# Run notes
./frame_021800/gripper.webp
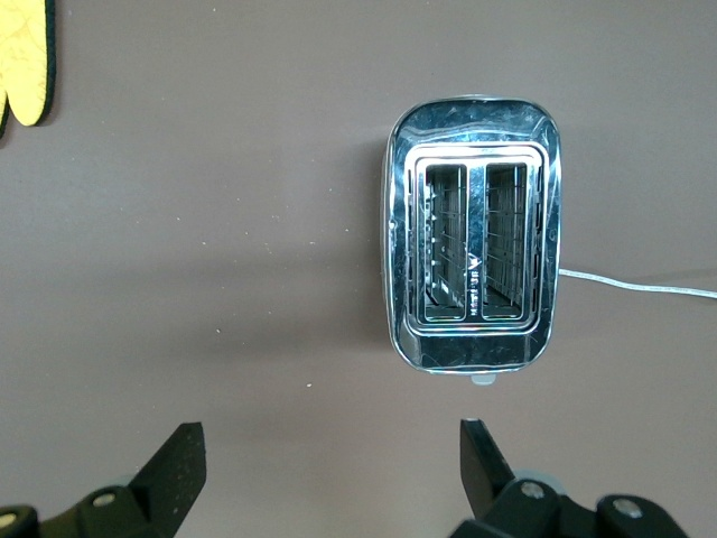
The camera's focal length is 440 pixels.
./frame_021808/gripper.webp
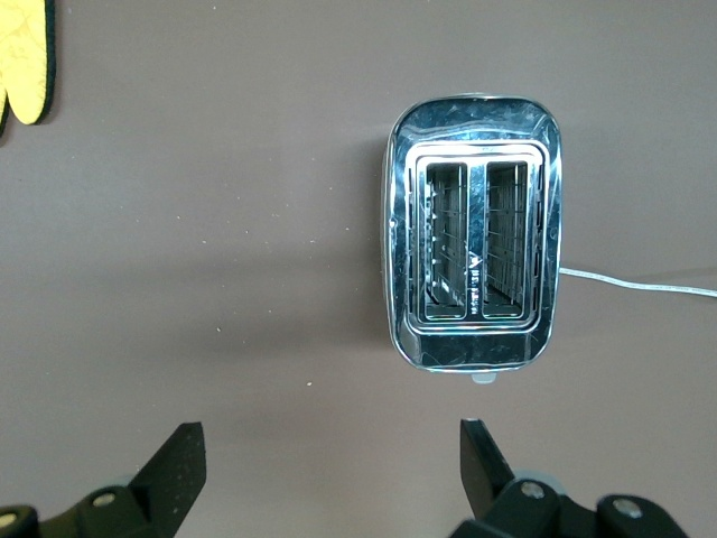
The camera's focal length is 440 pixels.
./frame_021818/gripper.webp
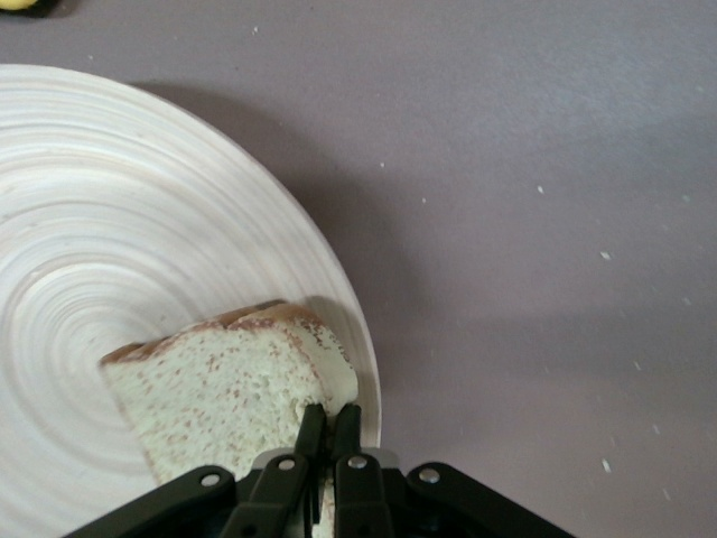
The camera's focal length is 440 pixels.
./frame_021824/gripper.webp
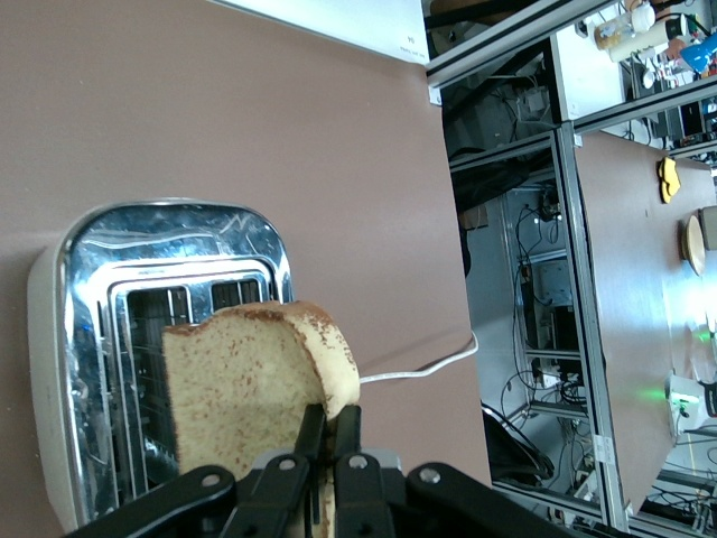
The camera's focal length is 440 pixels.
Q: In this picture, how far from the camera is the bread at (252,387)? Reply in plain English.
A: The camera is 176 mm from the bread at (252,387).
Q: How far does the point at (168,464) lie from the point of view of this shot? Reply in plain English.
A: Approximately 264 mm.
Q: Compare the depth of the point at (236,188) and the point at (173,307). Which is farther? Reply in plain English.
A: The point at (236,188) is the farther one.
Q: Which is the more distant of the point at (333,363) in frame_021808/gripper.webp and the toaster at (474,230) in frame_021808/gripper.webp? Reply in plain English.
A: The point at (333,363) in frame_021808/gripper.webp, it's more distant.
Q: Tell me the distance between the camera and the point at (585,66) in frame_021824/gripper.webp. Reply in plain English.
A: 1331 mm or so.
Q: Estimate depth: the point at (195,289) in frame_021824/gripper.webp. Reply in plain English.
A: I'd say 279 mm.
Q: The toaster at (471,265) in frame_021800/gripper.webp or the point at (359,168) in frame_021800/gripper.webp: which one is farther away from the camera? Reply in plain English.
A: That would be the point at (359,168) in frame_021800/gripper.webp.
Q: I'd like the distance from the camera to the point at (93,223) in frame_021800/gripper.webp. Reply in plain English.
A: It's about 559 mm away.
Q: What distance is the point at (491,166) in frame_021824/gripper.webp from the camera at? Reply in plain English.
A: 1507 mm from the camera.
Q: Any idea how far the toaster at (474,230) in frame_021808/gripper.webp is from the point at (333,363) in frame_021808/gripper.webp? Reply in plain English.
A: Estimated: 294 mm.
